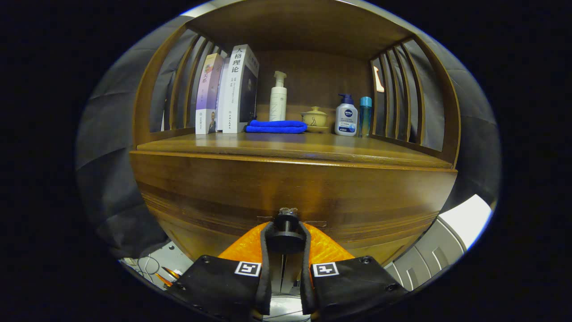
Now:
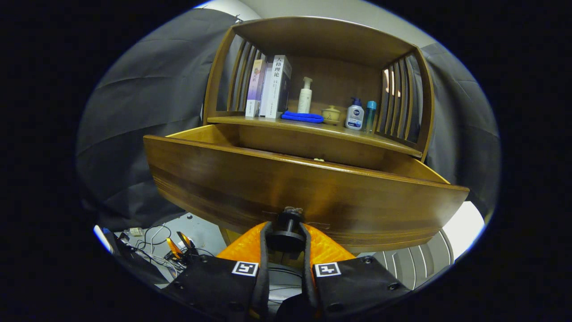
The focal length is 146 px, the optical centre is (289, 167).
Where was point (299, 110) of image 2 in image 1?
[271, 117]
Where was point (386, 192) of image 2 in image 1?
moved
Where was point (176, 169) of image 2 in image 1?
moved
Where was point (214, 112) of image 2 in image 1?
[148, 136]
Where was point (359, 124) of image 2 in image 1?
[353, 128]
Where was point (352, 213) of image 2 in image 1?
moved
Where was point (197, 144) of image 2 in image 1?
moved
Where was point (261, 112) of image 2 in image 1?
[218, 126]
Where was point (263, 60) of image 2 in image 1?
[218, 54]
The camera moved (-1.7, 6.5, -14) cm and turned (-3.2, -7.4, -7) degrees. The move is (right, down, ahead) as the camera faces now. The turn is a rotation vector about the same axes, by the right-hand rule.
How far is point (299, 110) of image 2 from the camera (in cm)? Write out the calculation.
Same point in image 1: (271, 117)
Lens distortion: too large to triangulate
Depth by eye: about 48.9 cm
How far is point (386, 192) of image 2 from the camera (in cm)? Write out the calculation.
Same point in image 1: it moved, so can't triangulate
Depth by eye: about 12.2 cm
